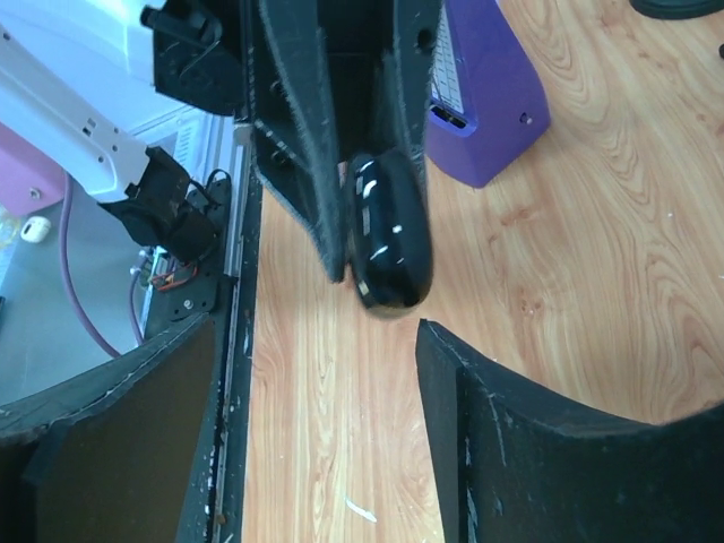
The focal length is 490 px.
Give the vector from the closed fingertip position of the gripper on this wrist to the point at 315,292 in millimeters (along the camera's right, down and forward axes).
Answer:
(-35, 5, 360)

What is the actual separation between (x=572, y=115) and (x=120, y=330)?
57.1 cm

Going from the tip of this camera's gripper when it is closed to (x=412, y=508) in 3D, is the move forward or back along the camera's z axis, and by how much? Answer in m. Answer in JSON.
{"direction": "forward", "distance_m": 0.225}

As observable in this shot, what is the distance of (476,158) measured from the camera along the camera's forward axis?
46.3cm

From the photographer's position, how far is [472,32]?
388 millimetres

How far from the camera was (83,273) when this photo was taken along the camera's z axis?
68.5 centimetres

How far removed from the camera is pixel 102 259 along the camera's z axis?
2.233 feet

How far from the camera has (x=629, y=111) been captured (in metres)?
0.467

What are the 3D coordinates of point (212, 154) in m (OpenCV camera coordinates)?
(-0.221, -0.172, 0.699)

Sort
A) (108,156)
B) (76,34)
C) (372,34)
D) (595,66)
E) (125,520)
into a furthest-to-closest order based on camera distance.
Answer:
1. (595,66)
2. (108,156)
3. (76,34)
4. (372,34)
5. (125,520)

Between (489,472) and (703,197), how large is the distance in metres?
0.419

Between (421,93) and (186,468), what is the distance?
0.456 ft

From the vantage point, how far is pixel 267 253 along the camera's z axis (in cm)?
56.2

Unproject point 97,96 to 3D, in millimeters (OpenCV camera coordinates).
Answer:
(-428, -283, 754)

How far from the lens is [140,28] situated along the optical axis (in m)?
0.272

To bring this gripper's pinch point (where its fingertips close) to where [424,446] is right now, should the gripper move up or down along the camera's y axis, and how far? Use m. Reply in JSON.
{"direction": "down", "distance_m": 0.123}

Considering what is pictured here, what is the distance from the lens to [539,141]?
490 mm

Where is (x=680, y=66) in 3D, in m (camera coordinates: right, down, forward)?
(0.298, -0.193, 0.469)

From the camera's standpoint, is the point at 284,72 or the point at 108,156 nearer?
the point at 284,72

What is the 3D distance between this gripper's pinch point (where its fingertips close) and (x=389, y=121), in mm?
81

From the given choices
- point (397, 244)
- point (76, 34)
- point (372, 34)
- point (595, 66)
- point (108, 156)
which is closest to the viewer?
point (397, 244)

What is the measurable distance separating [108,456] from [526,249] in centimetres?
41.2

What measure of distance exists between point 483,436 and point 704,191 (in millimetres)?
421

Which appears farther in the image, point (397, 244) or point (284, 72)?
point (284, 72)

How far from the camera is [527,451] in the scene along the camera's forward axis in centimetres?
6.5

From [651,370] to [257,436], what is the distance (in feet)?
1.087

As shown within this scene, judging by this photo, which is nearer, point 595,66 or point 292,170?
point 292,170
